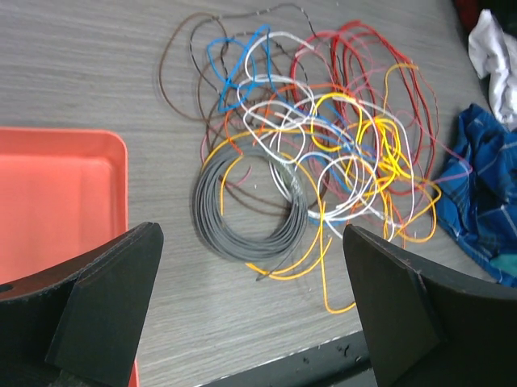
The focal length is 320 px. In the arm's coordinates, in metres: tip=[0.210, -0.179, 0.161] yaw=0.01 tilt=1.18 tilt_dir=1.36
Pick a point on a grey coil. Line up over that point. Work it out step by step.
Grey coil: at (232, 246)
Going straight down, the gripper lands at: (173, 253)
Error right in the image ≈ 0.052 m
Error up in the image ≈ 0.008 m
Image right, in the arm's axes = (cos(yaw), sin(yaw)) = (cos(0.01), sin(0.01)) = (1.000, 0.010)
Image up, in the arm's axes = (-sin(yaw), cos(yaw)) = (-0.010, 1.000)
Move = error right × image right + error up × image up = 0.052 × (1.000, 0.010) + 0.008 × (-0.010, 1.000) = (0.052, 0.009) m
New position = tip + move = (0.210, -0.179) + (0.052, 0.009) = (0.262, -0.170) m
Length of the move = √(0.052² + 0.009²) = 0.053 m
Lined up before the move (within 0.02 m)? 0.053 ≥ 0.02, so no
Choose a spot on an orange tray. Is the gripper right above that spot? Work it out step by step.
Orange tray: at (63, 176)
Going straight down, the gripper lands at: (173, 253)
Error right in the image ≈ -0.091 m
Error up in the image ≈ 0.057 m
Image right, in the arm's axes = (cos(yaw), sin(yaw)) = (cos(0.01), sin(0.01)) = (1.000, 0.010)
Image up, in the arm's axes = (-sin(yaw), cos(yaw)) = (-0.010, 1.000)
Move = error right × image right + error up × image up = -0.091 × (1.000, 0.010) + 0.057 × (-0.010, 1.000) = (-0.092, 0.056) m
New position = tip + move = (0.210, -0.179) + (-0.092, 0.056) = (0.118, -0.123) m
Length of the move = √((-0.092)² + 0.056²) = 0.108 m
Lined up (within 0.02 m)? 0.108 ≥ 0.02, so no
